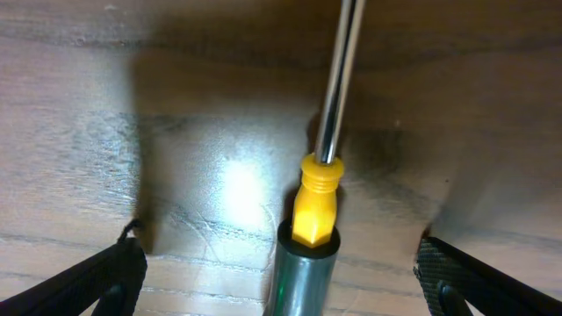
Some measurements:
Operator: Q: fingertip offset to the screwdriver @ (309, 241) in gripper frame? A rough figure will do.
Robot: Estimate: 1 centimetre right, 2 centimetres up and 1 centimetre back.
